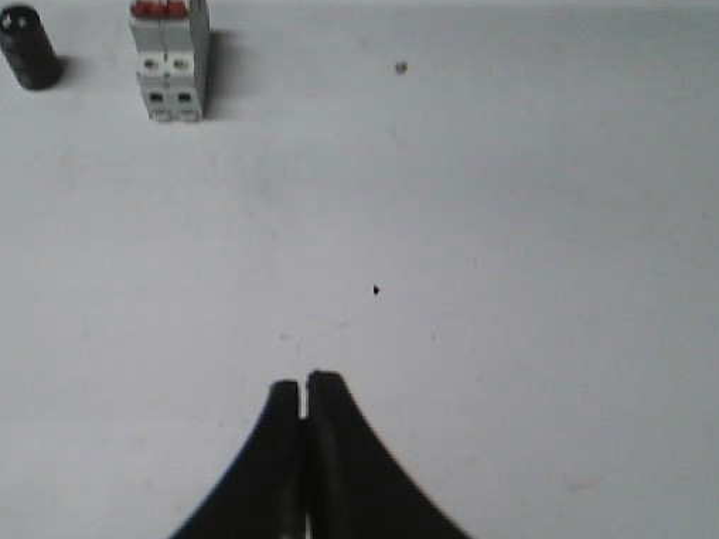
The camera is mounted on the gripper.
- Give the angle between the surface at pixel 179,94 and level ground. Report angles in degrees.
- 89°
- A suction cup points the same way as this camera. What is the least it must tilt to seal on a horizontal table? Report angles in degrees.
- 29°
